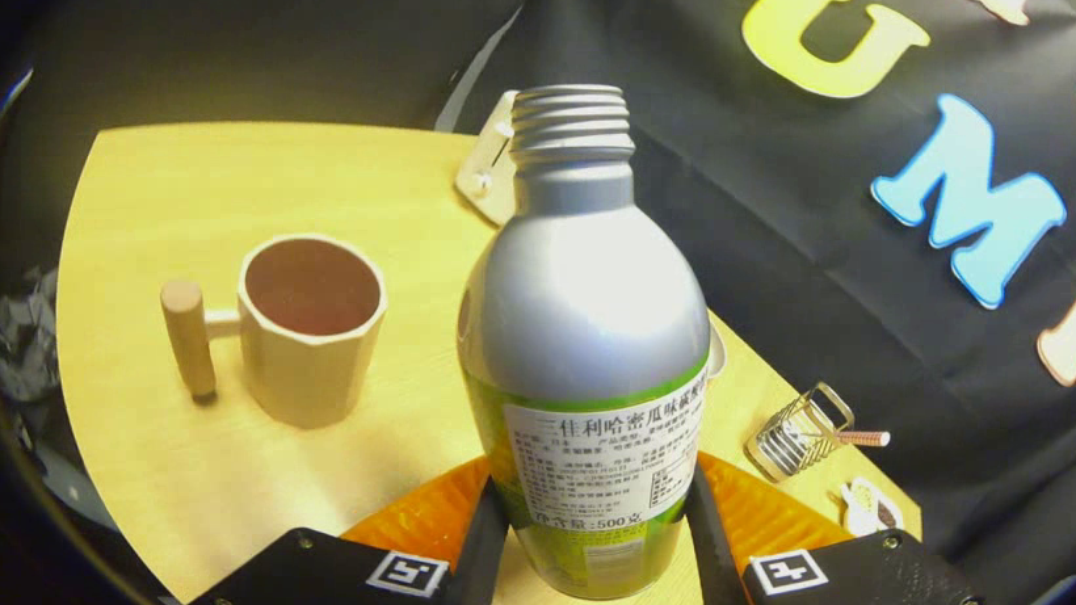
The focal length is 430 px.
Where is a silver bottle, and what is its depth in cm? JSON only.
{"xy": [584, 322], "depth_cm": 8.0}
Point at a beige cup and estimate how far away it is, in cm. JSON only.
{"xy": [305, 322], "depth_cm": 24.2}
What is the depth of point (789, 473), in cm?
37.3
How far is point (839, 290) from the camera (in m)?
0.634
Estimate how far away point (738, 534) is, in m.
0.087
